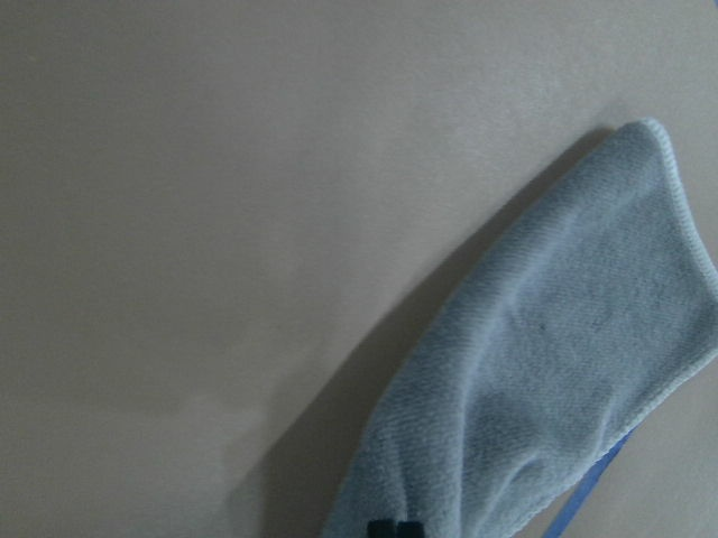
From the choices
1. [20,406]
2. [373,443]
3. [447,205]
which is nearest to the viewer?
[20,406]

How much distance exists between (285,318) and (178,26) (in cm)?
9.8

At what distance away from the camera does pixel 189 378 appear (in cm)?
17.2

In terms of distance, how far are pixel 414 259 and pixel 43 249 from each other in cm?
12.3

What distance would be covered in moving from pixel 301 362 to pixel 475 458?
79 millimetres

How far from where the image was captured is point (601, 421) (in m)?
0.228

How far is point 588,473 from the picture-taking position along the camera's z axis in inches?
9.99

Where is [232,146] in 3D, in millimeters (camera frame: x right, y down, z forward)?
(-41, -40, 168)

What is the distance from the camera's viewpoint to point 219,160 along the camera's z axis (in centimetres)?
16.7

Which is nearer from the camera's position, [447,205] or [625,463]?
[447,205]

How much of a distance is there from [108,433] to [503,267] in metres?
0.152

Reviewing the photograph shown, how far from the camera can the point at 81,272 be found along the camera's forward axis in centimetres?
15.5

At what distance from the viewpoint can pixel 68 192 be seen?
0.495ft

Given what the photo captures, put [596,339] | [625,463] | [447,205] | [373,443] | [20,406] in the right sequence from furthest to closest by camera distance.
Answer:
[625,463] > [596,339] > [447,205] > [373,443] > [20,406]

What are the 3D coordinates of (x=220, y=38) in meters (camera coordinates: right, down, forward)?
(-0.043, -0.073, 0.162)

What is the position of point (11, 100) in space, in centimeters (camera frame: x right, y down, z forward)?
(-9.5, -4.7, 14.2)

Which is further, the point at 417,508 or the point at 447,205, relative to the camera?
the point at 447,205

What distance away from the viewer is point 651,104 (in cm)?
24.0

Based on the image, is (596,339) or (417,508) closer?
(417,508)

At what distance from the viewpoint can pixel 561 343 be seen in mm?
223

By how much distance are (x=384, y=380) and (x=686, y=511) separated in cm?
22.0

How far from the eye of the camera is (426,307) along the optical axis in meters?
0.205

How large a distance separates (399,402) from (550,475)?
0.279ft
